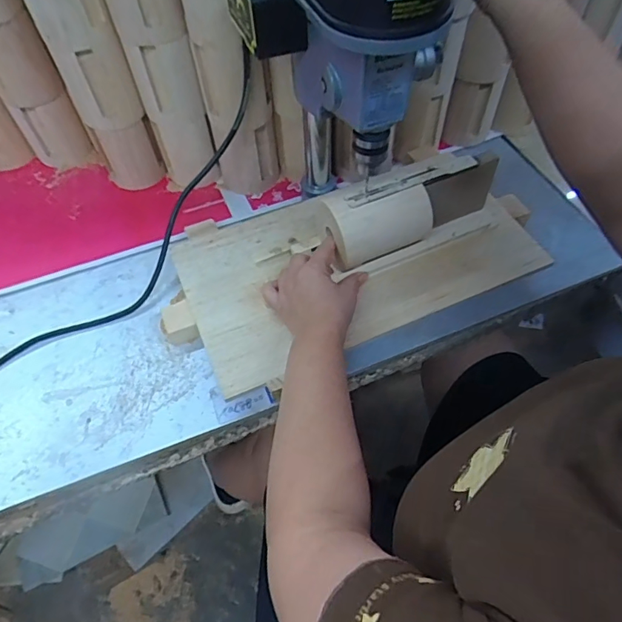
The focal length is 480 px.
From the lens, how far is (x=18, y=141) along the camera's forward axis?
662 millimetres

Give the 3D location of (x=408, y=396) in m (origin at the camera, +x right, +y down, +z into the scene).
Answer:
(0.234, 0.205, 1.148)

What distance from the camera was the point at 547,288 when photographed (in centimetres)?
55.8

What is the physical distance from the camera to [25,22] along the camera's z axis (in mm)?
523

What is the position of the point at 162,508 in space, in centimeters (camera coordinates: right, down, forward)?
(-30.5, 40.5, 98.2)

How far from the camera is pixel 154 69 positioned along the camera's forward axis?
1.699 ft

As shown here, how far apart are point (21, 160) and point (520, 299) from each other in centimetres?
69.7

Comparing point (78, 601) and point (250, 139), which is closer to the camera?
point (250, 139)

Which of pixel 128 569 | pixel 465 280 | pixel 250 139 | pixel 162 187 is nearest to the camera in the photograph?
pixel 465 280

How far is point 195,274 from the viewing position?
542 millimetres

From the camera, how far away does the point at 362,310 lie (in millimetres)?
503

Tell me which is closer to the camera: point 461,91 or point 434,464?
point 434,464

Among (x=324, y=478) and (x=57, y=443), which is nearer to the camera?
(x=324, y=478)

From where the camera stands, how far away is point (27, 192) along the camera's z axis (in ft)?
2.16

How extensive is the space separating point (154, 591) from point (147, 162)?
861 mm

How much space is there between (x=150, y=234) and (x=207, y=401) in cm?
25.4

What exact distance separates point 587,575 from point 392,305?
36.0 centimetres

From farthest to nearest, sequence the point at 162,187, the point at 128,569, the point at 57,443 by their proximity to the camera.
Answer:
the point at 128,569 > the point at 162,187 > the point at 57,443

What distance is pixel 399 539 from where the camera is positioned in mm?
277

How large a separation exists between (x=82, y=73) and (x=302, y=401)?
0.43 metres

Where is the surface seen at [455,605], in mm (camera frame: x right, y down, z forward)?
(56, 114, 185)

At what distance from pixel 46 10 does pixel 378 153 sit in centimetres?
35.2

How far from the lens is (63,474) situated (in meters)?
0.45
